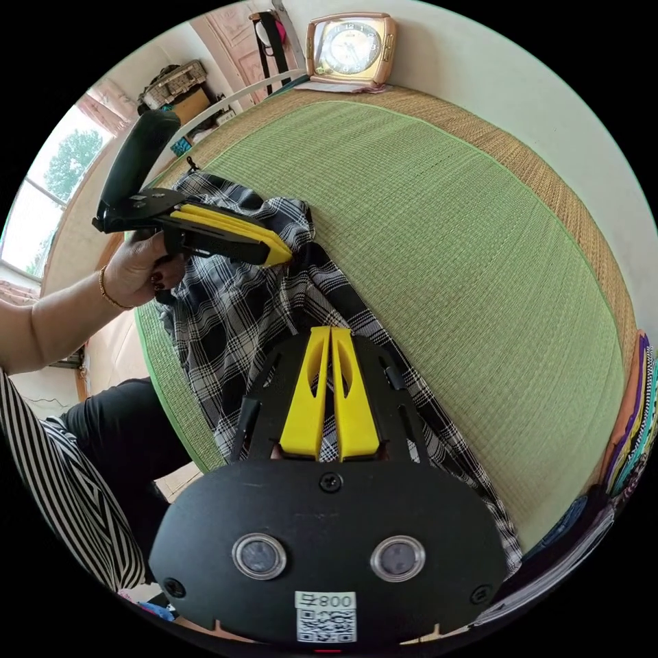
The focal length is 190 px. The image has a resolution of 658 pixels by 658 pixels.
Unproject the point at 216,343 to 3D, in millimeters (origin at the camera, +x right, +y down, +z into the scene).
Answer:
(-147, 12, 216)

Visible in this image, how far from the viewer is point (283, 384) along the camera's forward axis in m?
0.080

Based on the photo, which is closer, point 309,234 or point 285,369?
point 285,369

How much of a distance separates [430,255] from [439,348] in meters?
0.107

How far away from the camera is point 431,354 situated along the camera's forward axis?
0.605 feet

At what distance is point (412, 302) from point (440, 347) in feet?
0.184

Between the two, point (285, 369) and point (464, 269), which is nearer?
point (285, 369)

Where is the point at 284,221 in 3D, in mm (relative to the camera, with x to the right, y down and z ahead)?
(-64, -147, 222)

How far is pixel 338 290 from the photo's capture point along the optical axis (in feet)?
0.663

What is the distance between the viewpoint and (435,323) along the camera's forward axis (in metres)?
0.188

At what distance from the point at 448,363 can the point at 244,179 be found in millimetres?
432

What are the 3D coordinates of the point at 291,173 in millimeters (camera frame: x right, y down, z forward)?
(-69, -264, 248)

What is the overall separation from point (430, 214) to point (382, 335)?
0.570ft

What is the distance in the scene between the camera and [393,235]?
20.6 cm

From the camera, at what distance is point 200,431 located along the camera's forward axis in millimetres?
199

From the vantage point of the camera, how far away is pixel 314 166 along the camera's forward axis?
24.3 cm

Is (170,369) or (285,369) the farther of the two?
(170,369)

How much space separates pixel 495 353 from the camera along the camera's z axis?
17.1cm

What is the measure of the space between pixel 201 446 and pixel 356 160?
47.2 cm

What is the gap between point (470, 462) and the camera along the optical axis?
0.505 feet

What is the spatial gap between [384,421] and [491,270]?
0.237m
